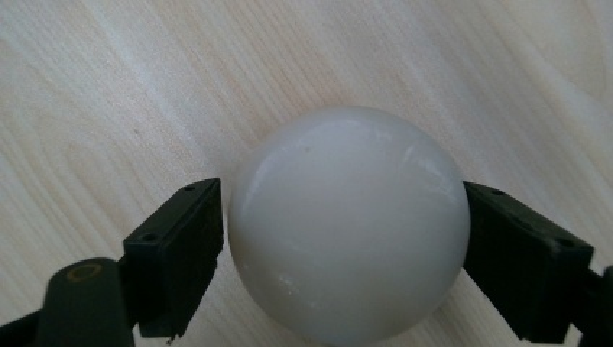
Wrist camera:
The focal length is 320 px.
1. What's the camera's distance to the white ball at column 349, row 223?
About 2.9 inches
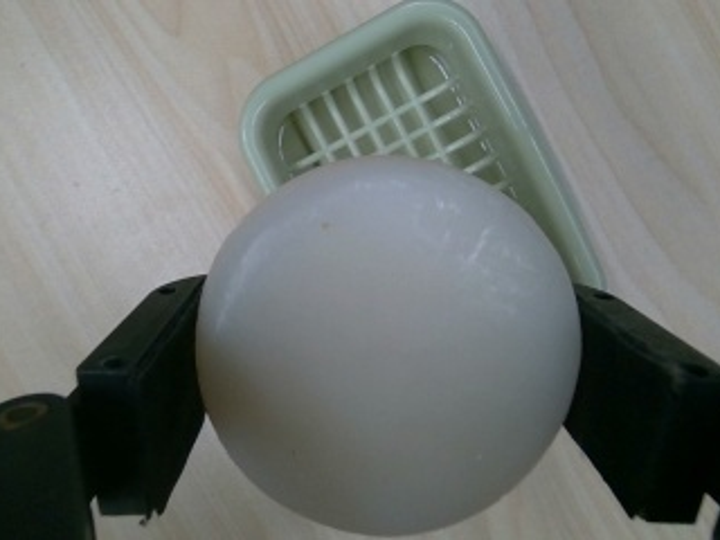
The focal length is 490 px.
2. What's the camera's distance to the pale green slotted tray at column 392, row 102?
About 6.8 inches
